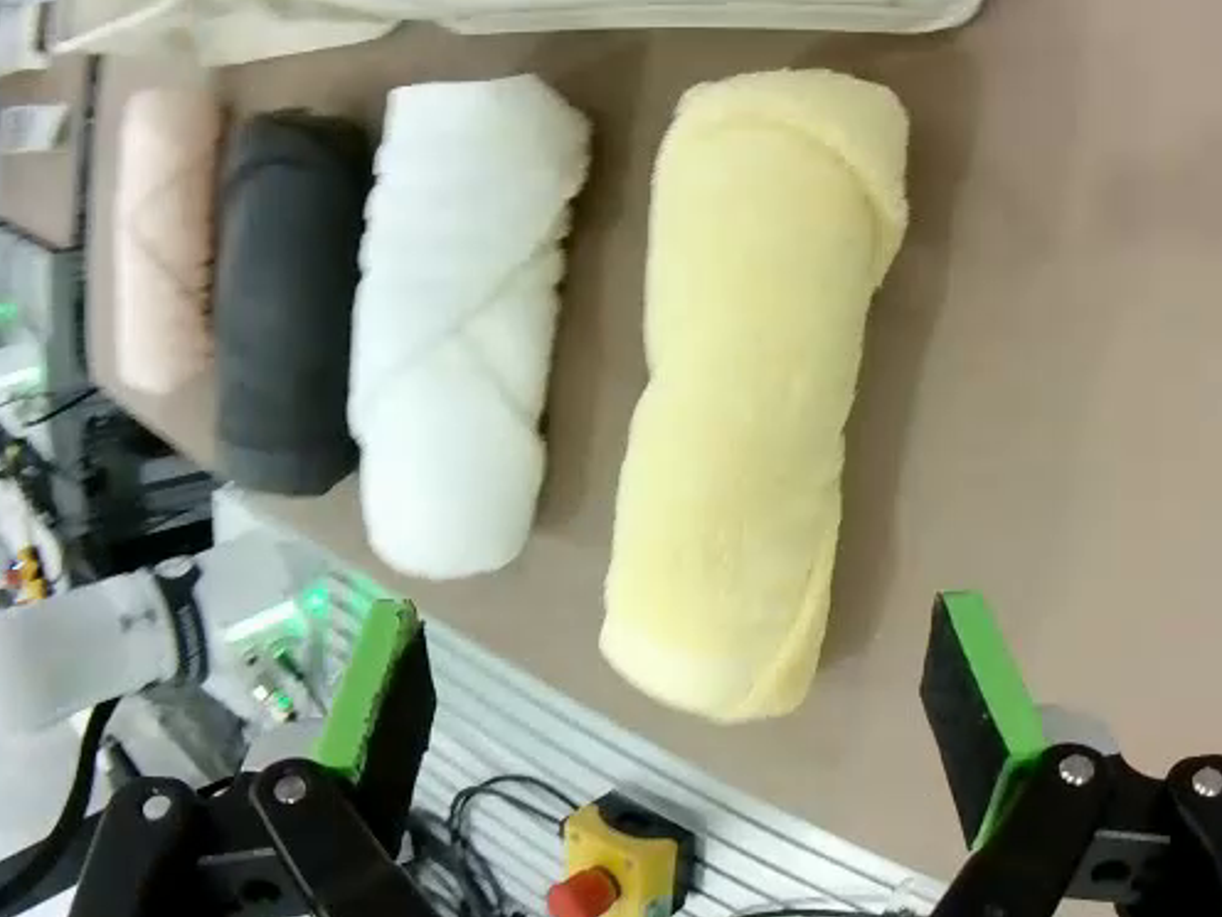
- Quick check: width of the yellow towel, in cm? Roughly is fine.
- 7 cm
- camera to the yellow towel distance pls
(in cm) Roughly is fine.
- 27 cm
